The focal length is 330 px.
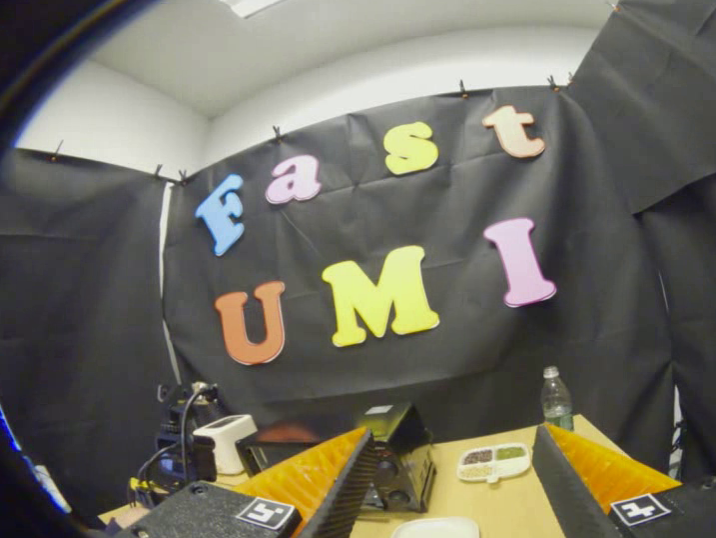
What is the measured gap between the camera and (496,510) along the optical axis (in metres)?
0.340

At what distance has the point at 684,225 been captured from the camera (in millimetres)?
512

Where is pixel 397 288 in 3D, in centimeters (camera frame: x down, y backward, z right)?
(7.0, -99.9, 12.6)

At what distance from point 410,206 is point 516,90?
2.650ft

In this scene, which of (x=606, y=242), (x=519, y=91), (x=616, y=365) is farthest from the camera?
(x=519, y=91)

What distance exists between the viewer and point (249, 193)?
125.8 centimetres

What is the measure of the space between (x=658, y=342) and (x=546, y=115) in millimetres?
1063

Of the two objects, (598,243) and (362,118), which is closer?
(598,243)

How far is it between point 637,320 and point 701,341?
0.796ft

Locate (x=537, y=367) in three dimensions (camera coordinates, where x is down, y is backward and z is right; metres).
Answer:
(0.326, -0.782, 0.517)

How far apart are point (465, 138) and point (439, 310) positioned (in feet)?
2.432

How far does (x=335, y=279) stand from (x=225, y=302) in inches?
18.20

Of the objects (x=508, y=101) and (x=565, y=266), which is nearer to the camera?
(x=565, y=266)

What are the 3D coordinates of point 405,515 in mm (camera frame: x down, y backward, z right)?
(491, -401, 44)

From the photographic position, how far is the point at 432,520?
359mm

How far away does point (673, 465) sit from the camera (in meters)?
0.472

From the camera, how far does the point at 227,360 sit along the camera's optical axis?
1102 mm

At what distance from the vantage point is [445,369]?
0.863 metres

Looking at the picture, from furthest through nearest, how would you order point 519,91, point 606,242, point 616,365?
1. point 519,91
2. point 606,242
3. point 616,365

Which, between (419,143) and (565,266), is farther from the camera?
(419,143)

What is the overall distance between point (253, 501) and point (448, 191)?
1097 millimetres

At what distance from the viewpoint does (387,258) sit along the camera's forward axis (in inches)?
41.02

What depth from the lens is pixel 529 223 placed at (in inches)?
35.09
